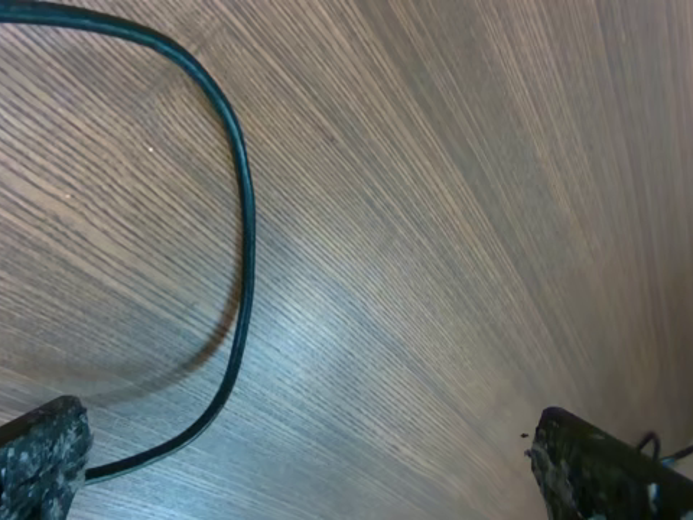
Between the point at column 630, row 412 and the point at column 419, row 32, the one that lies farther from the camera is the point at column 630, row 412.
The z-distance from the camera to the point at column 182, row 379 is 206 mm.
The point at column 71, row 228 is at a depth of 161 mm.
